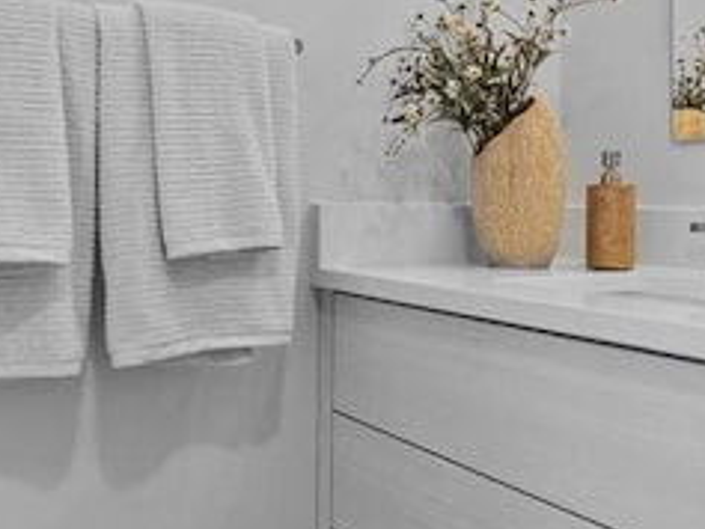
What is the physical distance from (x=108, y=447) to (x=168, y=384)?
0.12 meters

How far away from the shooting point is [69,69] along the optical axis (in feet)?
3.68

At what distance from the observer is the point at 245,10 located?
1.36 m

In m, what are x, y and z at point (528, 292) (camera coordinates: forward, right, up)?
(1.12, 0.21, -0.03)

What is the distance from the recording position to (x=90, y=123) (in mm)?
1138

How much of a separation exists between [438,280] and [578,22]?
2.33ft

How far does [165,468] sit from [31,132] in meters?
0.56

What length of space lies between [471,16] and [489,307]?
73 centimetres

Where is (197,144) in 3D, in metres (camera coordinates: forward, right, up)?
(1.19, -0.20, 0.16)

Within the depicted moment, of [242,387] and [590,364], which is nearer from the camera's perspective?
[590,364]

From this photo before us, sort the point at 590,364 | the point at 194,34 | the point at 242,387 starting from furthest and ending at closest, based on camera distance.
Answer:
1. the point at 242,387
2. the point at 194,34
3. the point at 590,364

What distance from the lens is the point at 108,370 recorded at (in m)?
1.29

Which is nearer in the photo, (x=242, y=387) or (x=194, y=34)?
(x=194, y=34)

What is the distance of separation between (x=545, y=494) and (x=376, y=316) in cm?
40

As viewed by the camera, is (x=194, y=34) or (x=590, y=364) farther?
(x=194, y=34)

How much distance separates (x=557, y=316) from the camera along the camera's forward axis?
98cm

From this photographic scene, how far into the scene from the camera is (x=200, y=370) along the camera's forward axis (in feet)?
4.51

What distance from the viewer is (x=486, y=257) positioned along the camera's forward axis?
155 cm

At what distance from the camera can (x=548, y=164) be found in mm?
1450

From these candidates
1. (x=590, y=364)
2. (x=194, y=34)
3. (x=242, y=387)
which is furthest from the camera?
(x=242, y=387)

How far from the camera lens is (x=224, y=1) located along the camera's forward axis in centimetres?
134

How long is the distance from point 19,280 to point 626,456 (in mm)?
713

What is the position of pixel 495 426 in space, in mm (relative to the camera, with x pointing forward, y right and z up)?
(1107, 169, -190)
